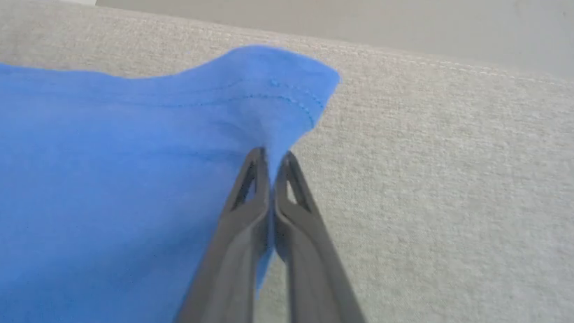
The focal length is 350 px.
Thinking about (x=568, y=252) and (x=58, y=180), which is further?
(x=568, y=252)

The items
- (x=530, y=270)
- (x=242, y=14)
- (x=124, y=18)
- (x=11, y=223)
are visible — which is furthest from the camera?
(x=242, y=14)

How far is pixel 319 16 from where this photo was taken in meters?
0.59

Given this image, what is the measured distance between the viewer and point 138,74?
0.634ft

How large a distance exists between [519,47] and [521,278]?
0.58 meters

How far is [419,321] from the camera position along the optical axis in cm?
16.9

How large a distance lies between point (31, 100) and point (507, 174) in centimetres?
25.6

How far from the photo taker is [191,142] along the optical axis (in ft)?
0.54

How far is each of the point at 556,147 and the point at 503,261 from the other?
0.07 metres

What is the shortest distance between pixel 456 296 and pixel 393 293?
1.20 inches

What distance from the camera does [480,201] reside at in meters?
0.18

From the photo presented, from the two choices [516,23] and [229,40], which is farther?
[516,23]

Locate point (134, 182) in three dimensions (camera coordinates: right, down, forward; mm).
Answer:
(-73, 10, 163)

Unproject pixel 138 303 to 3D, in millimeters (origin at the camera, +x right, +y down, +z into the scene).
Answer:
(-61, 58, 142)

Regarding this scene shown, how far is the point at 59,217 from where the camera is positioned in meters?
0.15

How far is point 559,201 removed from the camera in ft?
0.63

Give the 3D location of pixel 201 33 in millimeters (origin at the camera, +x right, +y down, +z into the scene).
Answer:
(-53, -80, 206)

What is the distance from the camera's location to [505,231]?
0.602ft

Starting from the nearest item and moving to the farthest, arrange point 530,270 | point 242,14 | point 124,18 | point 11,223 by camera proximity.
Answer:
point 11,223, point 530,270, point 124,18, point 242,14

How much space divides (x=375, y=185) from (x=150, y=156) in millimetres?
113

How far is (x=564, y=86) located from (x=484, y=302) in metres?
0.15

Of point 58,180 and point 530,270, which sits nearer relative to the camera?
point 58,180

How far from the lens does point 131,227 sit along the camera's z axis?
156 mm
